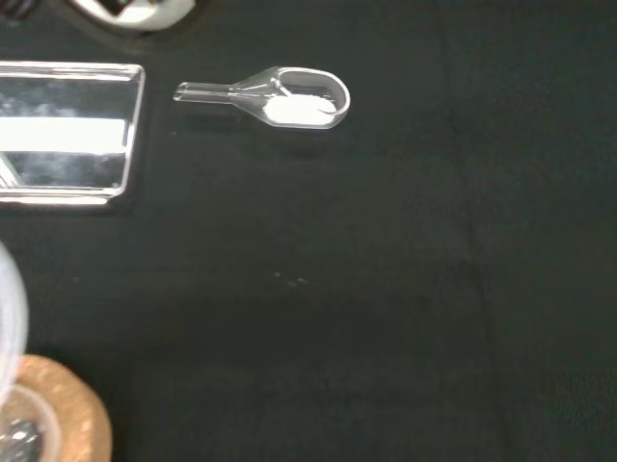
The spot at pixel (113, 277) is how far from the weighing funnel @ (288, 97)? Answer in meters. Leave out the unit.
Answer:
0.150
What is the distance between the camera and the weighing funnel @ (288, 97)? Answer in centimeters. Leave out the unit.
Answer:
36.5
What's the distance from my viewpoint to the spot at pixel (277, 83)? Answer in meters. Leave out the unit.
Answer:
0.363
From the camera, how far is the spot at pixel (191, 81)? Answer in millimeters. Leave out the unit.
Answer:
379
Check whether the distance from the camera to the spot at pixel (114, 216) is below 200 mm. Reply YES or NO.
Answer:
NO.
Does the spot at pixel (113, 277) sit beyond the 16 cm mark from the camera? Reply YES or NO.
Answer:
YES.
